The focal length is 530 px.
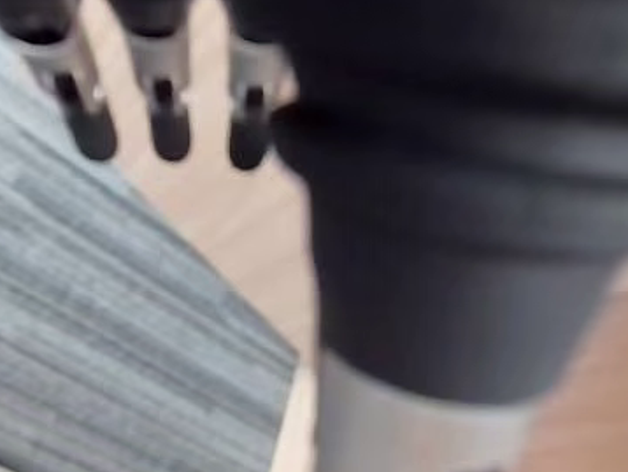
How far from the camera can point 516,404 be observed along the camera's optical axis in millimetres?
64

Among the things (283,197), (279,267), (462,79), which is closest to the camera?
(462,79)

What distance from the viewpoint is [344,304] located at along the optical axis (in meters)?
0.061

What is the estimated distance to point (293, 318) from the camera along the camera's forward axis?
50.5 cm

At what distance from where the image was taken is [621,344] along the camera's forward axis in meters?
0.392

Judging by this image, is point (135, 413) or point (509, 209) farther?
point (135, 413)

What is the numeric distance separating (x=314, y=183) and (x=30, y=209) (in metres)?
0.467

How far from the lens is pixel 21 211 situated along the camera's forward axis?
44.1cm

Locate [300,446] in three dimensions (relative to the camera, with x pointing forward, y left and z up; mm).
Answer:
(520, 13, -208)

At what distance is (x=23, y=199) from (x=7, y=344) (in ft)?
0.437

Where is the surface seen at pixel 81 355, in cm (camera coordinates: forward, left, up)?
(43.0, 20.1, -10.2)

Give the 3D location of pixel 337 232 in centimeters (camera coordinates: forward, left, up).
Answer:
(5.6, -0.2, 0.0)

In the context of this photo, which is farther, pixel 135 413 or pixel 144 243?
pixel 144 243

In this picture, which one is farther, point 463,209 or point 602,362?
point 602,362

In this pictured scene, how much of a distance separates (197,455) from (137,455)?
0.202ft

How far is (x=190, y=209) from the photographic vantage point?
46.0 centimetres

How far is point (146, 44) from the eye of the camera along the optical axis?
0.120 meters

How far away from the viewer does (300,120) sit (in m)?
0.054

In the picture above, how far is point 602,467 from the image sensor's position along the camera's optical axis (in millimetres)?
541

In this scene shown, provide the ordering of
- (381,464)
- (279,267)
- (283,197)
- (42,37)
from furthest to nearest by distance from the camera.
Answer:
1. (279,267)
2. (283,197)
3. (42,37)
4. (381,464)

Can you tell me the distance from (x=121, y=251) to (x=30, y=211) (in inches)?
3.59
